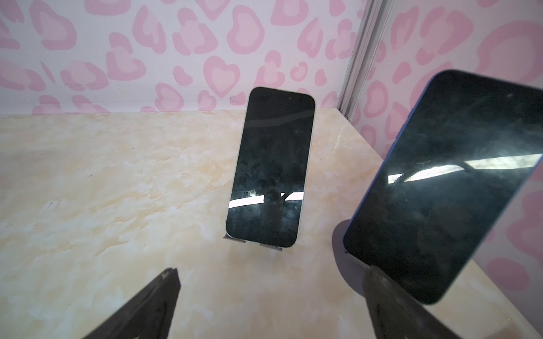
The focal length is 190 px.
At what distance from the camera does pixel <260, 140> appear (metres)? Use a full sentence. The depth of pixel <260, 140> is 0.190 m.
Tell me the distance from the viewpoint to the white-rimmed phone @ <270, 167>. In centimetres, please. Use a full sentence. In this image, the depth of the white-rimmed phone @ <270, 167> is roughly 18.8 cm.
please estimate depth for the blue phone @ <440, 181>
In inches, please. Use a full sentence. Along the camera's viewing axis, the blue phone @ <440, 181> is 5.1 in out.
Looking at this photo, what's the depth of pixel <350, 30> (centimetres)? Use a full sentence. Pixel <350, 30> lies at roughly 38.6 cm from the camera.
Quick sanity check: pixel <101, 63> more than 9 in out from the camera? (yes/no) yes
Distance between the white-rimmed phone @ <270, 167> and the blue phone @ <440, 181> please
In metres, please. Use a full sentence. The distance separating the white-rimmed phone @ <270, 167> and the blue phone @ <440, 181> is roughly 0.131 m.
